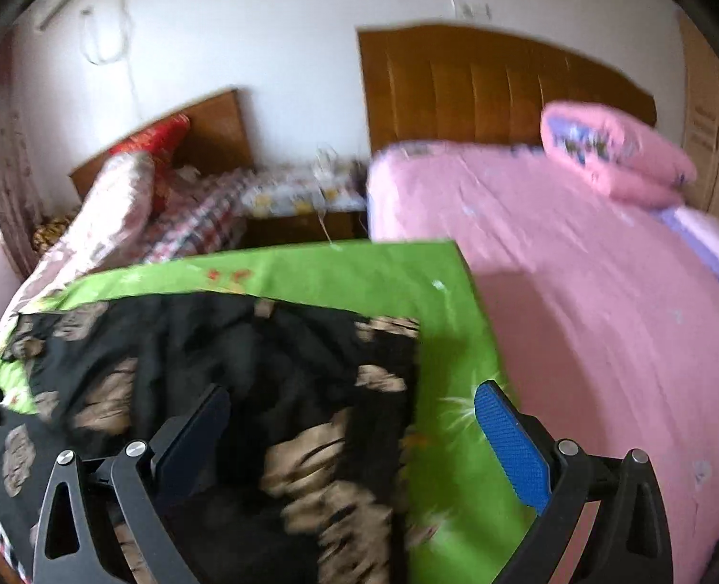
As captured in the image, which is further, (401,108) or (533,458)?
(401,108)

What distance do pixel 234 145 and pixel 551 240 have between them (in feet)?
4.816

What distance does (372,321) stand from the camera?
0.857ft

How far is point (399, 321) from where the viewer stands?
0.264m

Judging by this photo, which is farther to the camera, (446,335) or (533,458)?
(446,335)

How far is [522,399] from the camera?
0.973 ft

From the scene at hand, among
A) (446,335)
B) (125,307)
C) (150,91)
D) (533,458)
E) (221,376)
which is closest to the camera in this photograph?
(533,458)

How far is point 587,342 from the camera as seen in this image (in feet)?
1.098

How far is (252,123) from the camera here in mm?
1260

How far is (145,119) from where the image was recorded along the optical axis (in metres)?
1.141

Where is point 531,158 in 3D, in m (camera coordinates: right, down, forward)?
(0.706, -0.555, 0.968)

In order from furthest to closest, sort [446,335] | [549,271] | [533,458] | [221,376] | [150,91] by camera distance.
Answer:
1. [150,91]
2. [549,271]
3. [446,335]
4. [221,376]
5. [533,458]

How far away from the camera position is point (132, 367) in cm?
24.6

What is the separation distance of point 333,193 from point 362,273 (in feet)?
2.784

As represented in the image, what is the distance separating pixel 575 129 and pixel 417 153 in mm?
643

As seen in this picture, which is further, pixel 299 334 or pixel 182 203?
pixel 182 203

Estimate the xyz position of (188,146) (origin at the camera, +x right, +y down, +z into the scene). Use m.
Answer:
(-0.921, -0.805, 1.261)

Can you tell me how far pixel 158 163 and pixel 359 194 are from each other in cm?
96.6

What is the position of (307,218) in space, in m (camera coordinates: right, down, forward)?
(-0.218, -0.307, 1.193)

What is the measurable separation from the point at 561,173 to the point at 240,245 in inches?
52.75

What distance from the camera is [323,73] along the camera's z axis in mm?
1101

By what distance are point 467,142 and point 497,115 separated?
20.7 cm

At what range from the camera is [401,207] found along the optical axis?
2.253ft
